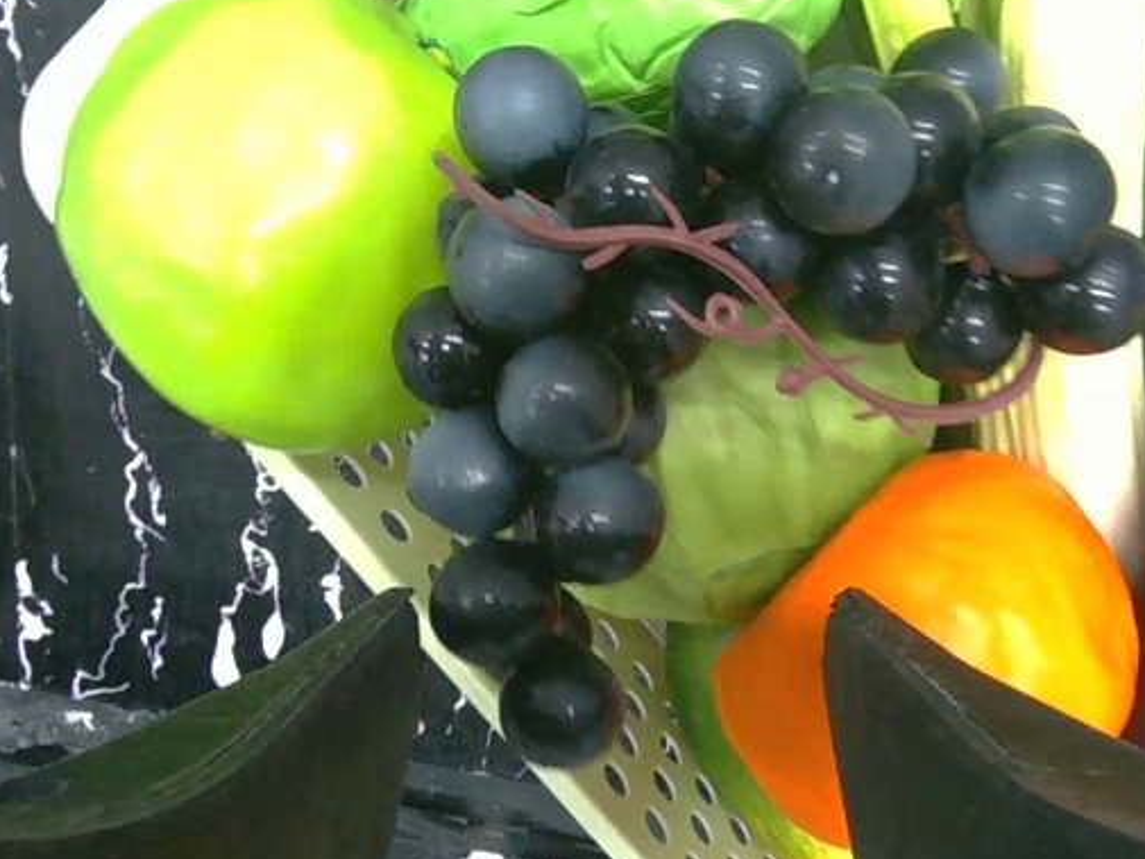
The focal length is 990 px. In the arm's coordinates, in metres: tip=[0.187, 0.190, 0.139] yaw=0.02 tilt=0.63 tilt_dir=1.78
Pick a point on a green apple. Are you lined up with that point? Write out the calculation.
Green apple: pixel (259, 132)
Spot straight below the gripper: (619, 609)
Offset right in the image ≈ -0.051 m
Offset up in the image ≈ 0.069 m
Image right, in the arm's axes = (cos(yaw), sin(yaw)) = (cos(0.02), sin(0.02)) = (1.000, 0.020)
Image up, in the arm's axes = (-sin(yaw), cos(yaw)) = (-0.020, 1.000)
Move = offset right * image right + offset up * image up = -0.051 * (1.000, 0.020) + 0.069 * (-0.020, 1.000) = (-0.052, 0.068) m
Goal = tip + move = (0.187, 0.190) + (-0.052, 0.068) = (0.135, 0.258) m
Length of the move = sqrt((-0.052)^2 + 0.068^2) = 0.086 m
Lined up (within 0.02 m)? 0.086 >= 0.02, so no
